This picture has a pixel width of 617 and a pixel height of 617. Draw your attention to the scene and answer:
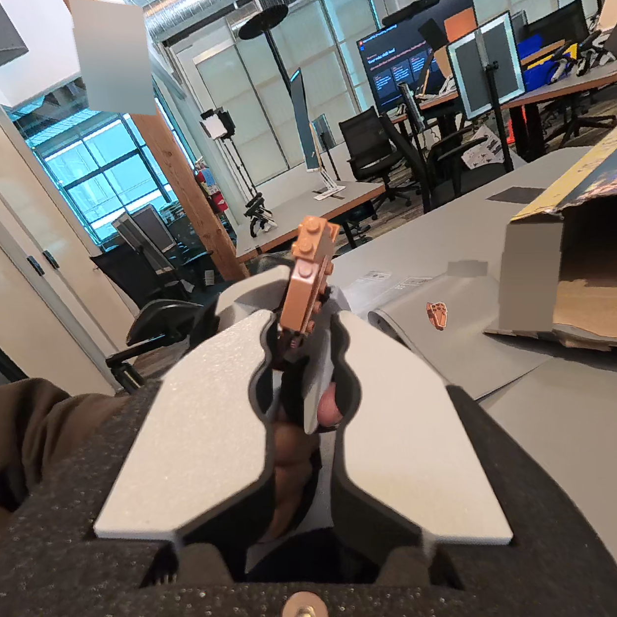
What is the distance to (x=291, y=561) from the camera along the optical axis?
0.231 meters

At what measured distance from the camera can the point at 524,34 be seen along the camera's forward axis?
3.797 metres

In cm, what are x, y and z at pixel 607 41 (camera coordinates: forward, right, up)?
(220.8, 155.0, 136.3)

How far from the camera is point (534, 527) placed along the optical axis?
6.2 cm

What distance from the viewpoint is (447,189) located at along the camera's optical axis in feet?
7.944

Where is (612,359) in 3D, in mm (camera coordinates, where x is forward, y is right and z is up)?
(271, 207, -37)

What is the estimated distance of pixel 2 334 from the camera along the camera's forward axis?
2.425m

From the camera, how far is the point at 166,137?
9.162ft

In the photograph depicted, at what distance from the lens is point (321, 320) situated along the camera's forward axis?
0.578 ft

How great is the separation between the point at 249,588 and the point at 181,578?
0.011 meters

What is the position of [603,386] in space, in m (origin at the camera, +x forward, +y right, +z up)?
(0.253, 0.189, -0.052)

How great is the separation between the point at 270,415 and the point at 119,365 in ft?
1.573

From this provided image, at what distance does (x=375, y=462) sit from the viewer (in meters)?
0.073

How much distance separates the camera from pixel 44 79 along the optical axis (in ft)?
12.487
